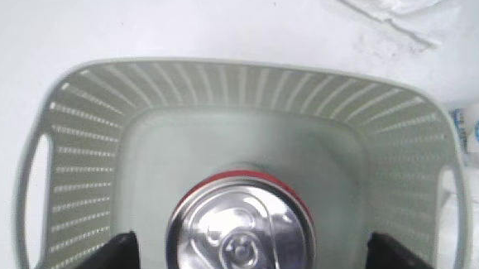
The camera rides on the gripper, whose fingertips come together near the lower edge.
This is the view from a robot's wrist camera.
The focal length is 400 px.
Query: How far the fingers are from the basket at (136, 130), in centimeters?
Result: 19.6
